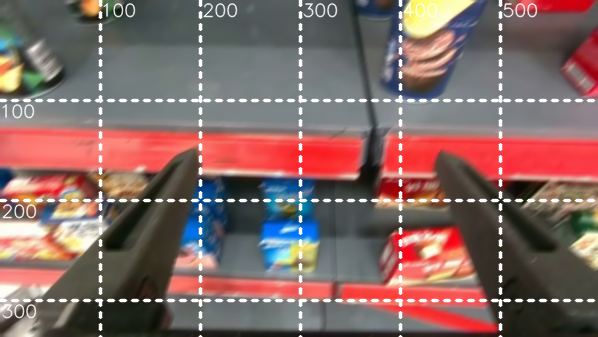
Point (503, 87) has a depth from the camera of 12.1 inches.
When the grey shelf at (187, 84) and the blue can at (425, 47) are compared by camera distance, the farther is the grey shelf.
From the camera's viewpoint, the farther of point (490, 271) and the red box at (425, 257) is the red box at (425, 257).
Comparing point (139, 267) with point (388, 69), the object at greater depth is point (388, 69).
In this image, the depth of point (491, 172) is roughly 11.1 inches.
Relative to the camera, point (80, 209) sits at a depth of 20.9 inches.
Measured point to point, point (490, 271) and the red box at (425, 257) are 18.8 inches apart.
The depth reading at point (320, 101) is 11.9 inches.
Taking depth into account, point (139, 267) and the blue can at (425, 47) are 10.5 inches apart.
